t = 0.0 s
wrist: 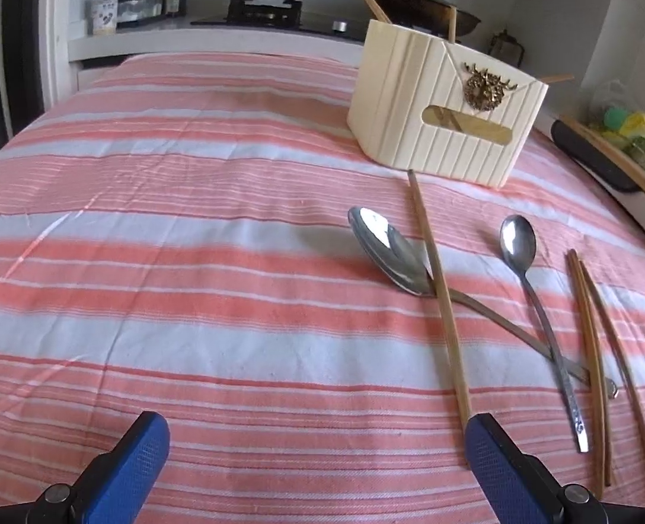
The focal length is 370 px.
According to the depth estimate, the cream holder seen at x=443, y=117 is 29 cm from the camera.
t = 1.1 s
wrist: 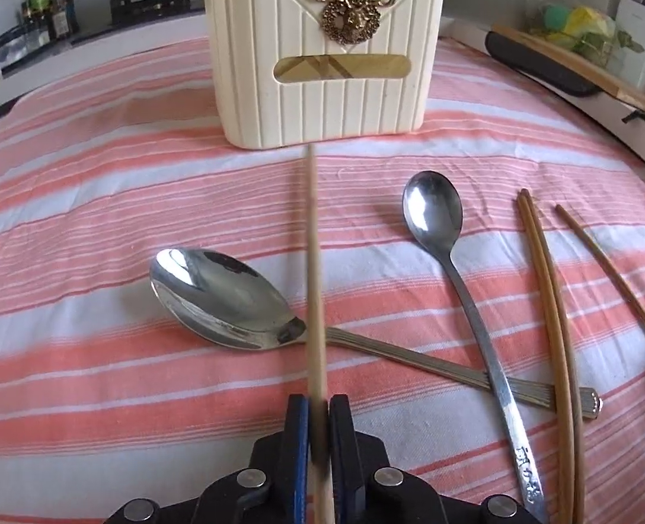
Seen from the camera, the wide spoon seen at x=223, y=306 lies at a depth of 14 cm.
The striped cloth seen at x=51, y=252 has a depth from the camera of 17 cm.
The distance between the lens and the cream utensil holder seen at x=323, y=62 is 22 cm.
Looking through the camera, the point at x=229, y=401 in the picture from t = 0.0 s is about 13 cm away.
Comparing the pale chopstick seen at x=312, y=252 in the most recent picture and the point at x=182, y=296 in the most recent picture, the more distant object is the pale chopstick seen at x=312, y=252 in the most recent picture.
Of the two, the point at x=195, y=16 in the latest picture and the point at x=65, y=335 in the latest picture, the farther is the point at x=195, y=16 in the latest picture.
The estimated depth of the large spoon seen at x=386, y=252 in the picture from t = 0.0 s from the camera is 19 cm.
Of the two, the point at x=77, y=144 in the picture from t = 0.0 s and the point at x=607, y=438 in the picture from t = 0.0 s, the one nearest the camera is the point at x=607, y=438 in the picture from t = 0.0 s.
